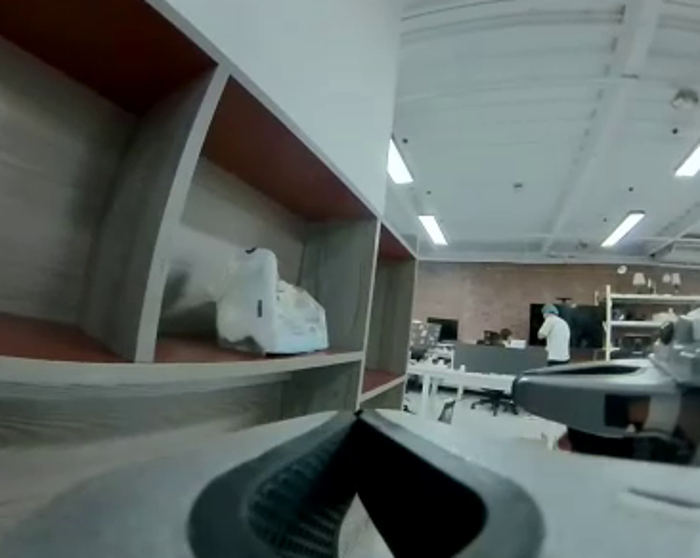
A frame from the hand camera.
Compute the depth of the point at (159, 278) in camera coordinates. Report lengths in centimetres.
15.0
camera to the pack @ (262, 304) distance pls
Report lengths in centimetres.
24.9
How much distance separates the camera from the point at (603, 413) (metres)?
0.123
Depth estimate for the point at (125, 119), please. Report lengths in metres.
0.216
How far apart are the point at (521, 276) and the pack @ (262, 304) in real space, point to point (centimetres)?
532.9
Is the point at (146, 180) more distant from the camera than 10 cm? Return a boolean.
True
